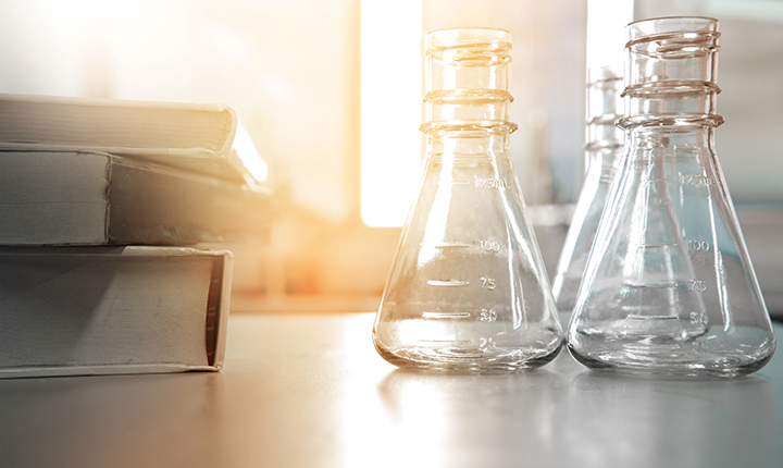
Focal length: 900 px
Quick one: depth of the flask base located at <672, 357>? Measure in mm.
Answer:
312 mm.
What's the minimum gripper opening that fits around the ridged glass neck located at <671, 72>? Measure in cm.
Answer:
Approximately 3.2 cm.
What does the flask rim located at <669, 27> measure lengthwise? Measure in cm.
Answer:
Maybe 3.2 cm.
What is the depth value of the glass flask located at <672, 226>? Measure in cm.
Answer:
Looks like 32.1 cm.
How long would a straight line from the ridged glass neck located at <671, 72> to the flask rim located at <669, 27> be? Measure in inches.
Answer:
About 0.6 in apart.
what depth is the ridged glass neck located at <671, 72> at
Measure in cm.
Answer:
It's roughly 31.9 cm from the lens.
